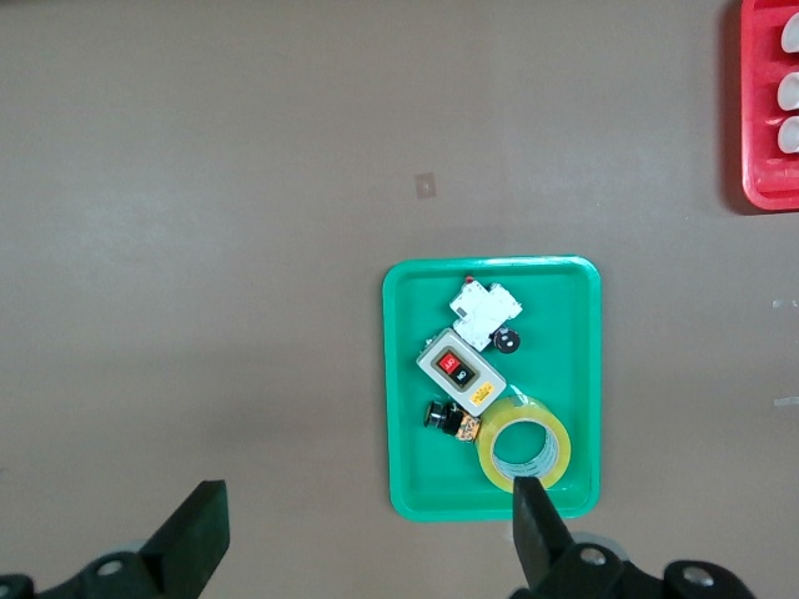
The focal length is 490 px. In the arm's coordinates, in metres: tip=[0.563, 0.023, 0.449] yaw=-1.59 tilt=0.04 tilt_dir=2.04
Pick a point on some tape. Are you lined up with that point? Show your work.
Tape: pixel (517, 408)
Spot straight below the gripper: (409, 316)
Error right in the image: about 0.128 m
Error up in the image: about -0.108 m
Image right, in the arm's axes = (cos(yaw), sin(yaw)) = (cos(-1.59), sin(-1.59)) = (-0.019, -1.000)
Image up, in the arm's axes = (-sin(yaw), cos(yaw)) = (1.000, -0.019)
Move = error right * image right + error up * image up = 0.128 * (-0.019, -1.000) + (-0.108) * (1.000, -0.019) = (-0.110, -0.126) m
New position = tip + move = (0.563, 0.023) + (-0.110, -0.126) = (0.453, -0.103) m
Length of the move = sqrt((-0.110)^2 + (-0.126)^2) = 0.167 m
Lined up (within 0.02 m)? 0.167 >= 0.02, so no
